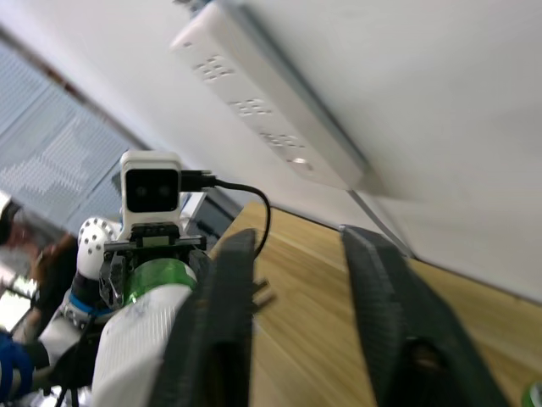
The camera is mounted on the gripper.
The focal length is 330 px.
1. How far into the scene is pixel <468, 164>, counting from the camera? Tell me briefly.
The camera is separated from pixel <468, 164> by 19.9cm.
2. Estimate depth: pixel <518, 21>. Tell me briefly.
The range from the camera to pixel <518, 21> is 11.6cm.
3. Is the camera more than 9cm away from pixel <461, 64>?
yes
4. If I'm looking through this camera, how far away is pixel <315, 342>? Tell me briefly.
The camera is separated from pixel <315, 342> by 41.2cm.
